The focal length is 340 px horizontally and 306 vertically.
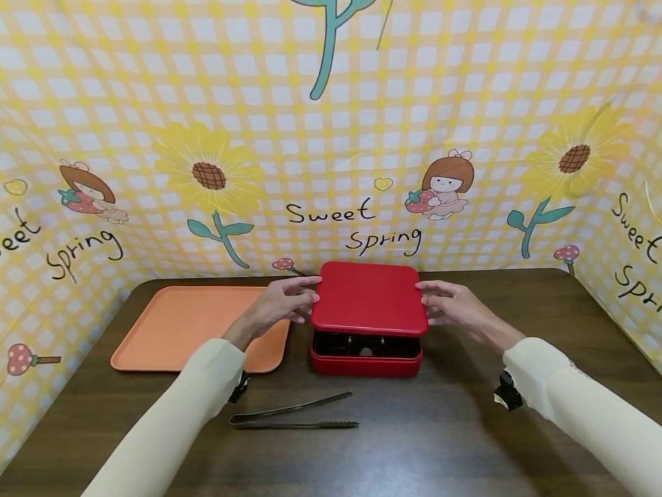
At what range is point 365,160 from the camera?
0.545 meters

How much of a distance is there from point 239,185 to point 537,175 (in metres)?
0.524

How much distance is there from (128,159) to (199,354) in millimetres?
379

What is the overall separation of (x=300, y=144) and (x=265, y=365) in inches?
16.25

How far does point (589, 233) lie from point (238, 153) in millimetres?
705

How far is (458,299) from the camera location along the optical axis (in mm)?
504

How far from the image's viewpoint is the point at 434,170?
58.1 centimetres

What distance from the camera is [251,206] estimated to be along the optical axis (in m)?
0.611

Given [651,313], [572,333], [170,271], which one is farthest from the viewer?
[170,271]

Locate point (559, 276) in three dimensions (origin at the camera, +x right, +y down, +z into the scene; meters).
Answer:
(0.524, 0.071, 0.745)

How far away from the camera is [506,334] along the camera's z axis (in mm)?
434

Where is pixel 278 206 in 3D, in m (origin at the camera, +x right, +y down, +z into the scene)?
(-0.093, -0.084, 0.605)

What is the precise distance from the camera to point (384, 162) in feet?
1.795

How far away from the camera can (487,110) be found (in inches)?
19.86

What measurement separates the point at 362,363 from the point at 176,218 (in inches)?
17.59

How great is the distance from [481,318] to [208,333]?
0.451 metres

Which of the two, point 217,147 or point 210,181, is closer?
point 217,147

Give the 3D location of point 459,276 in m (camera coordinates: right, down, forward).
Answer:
(0.354, 0.085, 0.908)

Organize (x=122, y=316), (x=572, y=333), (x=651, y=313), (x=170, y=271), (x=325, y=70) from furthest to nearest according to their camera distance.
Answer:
(x=170, y=271)
(x=122, y=316)
(x=572, y=333)
(x=651, y=313)
(x=325, y=70)

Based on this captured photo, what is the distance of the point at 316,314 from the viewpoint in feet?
1.729

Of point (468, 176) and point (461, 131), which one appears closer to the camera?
point (461, 131)

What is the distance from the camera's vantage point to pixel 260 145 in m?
0.512
